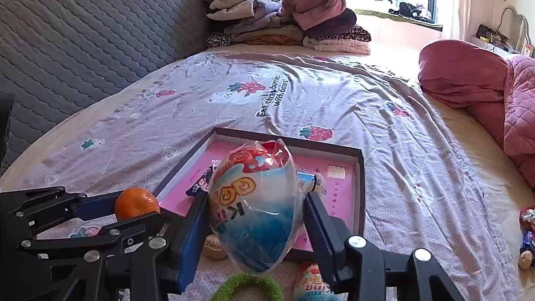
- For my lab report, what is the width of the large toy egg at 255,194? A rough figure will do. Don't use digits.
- Four centimetres
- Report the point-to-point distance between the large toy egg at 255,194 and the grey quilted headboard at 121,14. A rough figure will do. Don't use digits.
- One hundred three centimetres
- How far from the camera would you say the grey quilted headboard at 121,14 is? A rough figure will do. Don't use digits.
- Seventy-five centimetres
